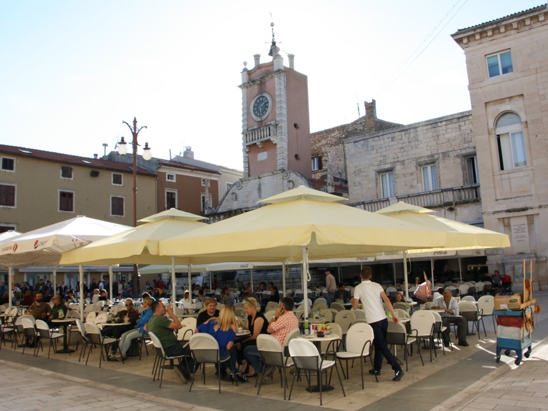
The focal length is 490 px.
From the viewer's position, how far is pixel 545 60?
20047mm

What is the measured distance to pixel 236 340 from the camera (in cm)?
761

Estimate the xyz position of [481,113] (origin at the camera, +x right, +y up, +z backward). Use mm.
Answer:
(8872, 3920, -21270)

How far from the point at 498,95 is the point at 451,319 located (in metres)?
14.6

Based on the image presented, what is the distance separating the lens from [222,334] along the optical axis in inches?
278

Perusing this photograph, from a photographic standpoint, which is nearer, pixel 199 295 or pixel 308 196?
pixel 308 196

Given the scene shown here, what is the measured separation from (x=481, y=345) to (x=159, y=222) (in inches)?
275

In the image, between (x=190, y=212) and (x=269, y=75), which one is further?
(x=190, y=212)

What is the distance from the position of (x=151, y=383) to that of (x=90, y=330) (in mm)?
2016

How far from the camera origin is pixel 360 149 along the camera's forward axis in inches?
1071

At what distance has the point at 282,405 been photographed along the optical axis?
232 inches

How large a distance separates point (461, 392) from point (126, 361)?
6.15 m

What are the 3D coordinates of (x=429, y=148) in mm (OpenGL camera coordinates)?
(7800, 2849, -24904)

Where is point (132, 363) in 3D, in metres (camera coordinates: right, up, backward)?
(-2.66, -2.97, -9.21)

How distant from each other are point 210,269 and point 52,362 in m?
9.16

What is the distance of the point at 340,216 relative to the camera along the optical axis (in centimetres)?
712

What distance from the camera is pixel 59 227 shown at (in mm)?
11428

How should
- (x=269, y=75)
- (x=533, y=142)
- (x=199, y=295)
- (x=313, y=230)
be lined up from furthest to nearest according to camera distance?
(x=269, y=75) → (x=533, y=142) → (x=199, y=295) → (x=313, y=230)

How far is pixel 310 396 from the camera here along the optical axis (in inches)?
249

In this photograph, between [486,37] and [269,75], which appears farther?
[269,75]

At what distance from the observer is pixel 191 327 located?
8.75 m

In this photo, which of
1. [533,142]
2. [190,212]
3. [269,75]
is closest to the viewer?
[533,142]

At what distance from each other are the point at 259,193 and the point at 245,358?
23488 mm
